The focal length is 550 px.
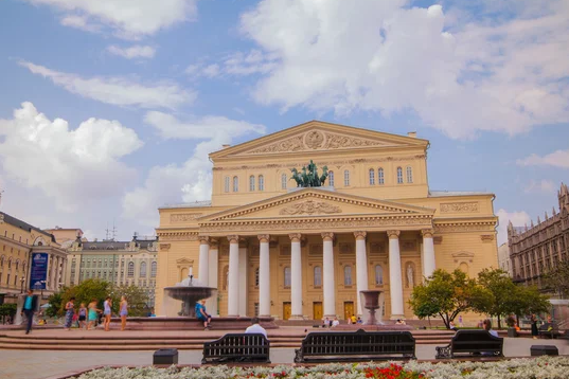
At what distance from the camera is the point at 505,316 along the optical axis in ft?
142

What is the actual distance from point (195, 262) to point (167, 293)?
25.6m

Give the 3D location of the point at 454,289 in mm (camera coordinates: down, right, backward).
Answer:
(6550, 11081, -35855)

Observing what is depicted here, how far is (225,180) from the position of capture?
57.9m

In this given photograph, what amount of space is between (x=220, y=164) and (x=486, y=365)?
47711mm

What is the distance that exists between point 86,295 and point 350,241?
84.7 ft

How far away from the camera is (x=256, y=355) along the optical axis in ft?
44.7

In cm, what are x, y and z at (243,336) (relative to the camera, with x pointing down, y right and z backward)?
(370, -104, -1373)

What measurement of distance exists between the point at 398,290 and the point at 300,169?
16.2 metres

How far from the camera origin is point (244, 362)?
44.4 feet

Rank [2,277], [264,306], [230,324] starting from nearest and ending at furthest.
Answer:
[230,324]
[264,306]
[2,277]

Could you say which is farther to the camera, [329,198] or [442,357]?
[329,198]

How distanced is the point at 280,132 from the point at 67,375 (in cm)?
4706

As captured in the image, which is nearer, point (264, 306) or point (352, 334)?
point (352, 334)

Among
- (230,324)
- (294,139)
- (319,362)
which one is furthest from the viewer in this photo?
(294,139)

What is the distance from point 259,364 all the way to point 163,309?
58.7ft

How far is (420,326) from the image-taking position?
4512 centimetres

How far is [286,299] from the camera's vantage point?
2060 inches

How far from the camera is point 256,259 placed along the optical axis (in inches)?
2119

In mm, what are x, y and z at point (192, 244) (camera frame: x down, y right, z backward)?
(5577, -9419, -55587)

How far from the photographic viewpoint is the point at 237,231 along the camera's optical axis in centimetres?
5008

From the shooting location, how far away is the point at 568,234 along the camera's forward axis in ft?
258
